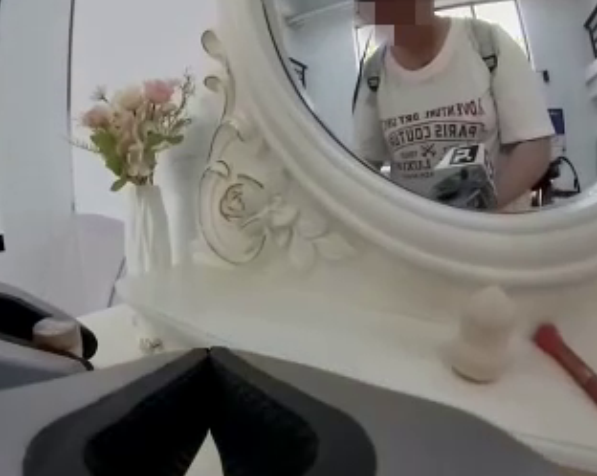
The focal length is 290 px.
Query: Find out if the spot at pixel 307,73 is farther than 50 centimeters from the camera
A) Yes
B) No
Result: B) No
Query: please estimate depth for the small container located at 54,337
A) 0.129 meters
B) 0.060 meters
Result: A) 0.129 meters
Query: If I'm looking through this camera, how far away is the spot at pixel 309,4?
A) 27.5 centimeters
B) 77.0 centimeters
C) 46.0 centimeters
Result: A) 27.5 centimeters
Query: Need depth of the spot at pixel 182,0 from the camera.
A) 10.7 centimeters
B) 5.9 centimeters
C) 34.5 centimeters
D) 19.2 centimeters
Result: C) 34.5 centimeters
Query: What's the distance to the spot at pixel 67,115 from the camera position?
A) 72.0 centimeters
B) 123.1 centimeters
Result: A) 72.0 centimeters
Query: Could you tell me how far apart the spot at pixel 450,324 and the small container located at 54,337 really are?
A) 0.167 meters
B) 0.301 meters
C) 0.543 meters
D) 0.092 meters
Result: B) 0.301 meters
